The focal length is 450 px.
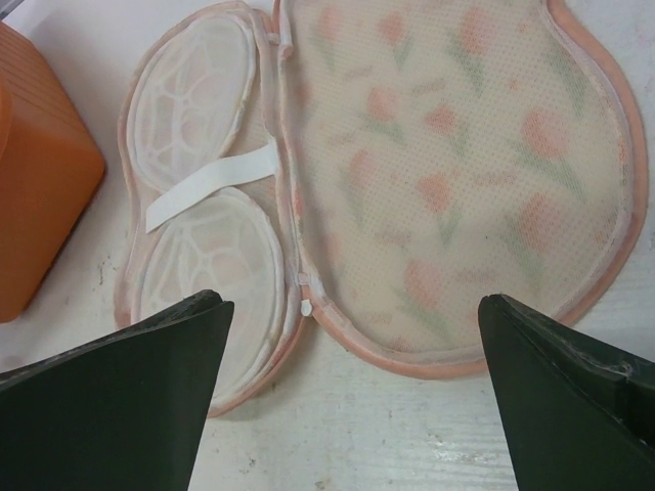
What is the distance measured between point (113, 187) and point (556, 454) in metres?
0.453

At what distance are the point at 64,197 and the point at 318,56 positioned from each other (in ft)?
0.928

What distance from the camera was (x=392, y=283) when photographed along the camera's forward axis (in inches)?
9.95

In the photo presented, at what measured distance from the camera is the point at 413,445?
9.06 inches

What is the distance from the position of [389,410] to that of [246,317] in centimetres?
11.5

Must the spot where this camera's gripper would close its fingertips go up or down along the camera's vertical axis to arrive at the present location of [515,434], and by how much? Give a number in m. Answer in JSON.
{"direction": "down", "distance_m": 0.032}

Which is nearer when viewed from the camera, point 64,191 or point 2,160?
point 2,160

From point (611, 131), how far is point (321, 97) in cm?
18.2

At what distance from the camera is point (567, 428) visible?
0.085 metres

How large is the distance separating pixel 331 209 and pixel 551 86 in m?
0.143

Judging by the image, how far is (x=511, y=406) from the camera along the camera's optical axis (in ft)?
0.382

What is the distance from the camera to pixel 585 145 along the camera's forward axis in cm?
20.4

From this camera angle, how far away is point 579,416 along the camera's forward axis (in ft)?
0.261

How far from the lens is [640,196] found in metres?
0.187

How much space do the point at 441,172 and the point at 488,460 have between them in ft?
0.493

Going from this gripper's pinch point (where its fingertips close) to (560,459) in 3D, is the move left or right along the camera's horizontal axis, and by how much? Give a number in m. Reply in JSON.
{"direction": "right", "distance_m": 0.039}

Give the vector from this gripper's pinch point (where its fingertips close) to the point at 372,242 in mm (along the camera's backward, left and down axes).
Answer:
(-116, -19, -20)

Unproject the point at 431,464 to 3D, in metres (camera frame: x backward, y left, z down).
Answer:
(-0.223, -0.054, 0.112)

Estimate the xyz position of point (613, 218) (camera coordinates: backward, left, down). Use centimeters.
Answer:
(-19.2, -13.1, -1.2)

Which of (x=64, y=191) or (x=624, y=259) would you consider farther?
(x=64, y=191)

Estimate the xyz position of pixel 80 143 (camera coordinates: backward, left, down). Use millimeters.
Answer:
(-436, 233, -97)

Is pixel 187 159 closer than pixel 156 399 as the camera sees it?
No

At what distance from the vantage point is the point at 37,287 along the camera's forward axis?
490 mm

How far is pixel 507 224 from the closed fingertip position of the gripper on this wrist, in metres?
0.113

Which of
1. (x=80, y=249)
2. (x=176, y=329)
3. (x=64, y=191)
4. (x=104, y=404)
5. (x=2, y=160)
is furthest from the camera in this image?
(x=80, y=249)

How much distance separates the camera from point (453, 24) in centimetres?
25.6

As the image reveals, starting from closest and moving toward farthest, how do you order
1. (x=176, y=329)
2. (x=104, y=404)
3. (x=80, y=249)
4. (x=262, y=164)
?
(x=104, y=404), (x=176, y=329), (x=262, y=164), (x=80, y=249)
